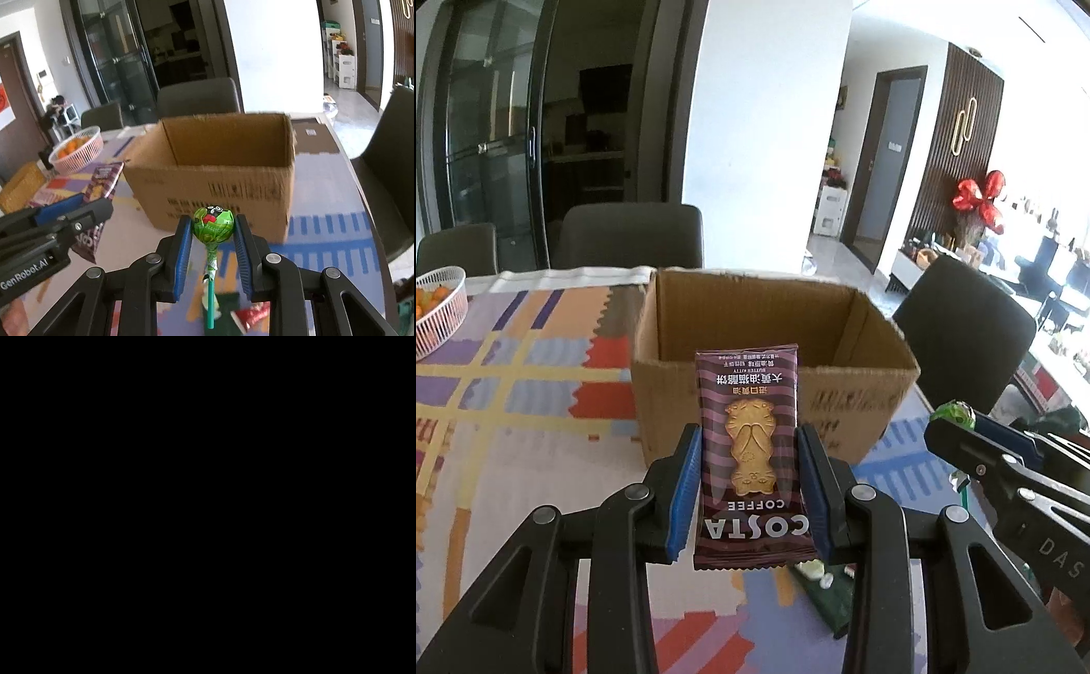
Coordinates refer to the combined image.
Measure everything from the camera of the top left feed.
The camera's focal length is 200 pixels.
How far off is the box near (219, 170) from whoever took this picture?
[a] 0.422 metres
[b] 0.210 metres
b
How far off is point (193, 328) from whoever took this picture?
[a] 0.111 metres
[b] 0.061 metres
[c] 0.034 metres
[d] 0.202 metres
d
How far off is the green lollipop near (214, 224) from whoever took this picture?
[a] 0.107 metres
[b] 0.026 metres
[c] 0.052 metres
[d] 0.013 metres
a
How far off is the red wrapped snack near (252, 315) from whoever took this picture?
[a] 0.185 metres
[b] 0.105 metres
a
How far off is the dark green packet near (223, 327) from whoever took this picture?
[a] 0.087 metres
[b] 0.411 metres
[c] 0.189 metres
c
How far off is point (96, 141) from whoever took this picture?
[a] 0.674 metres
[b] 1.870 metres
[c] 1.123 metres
a
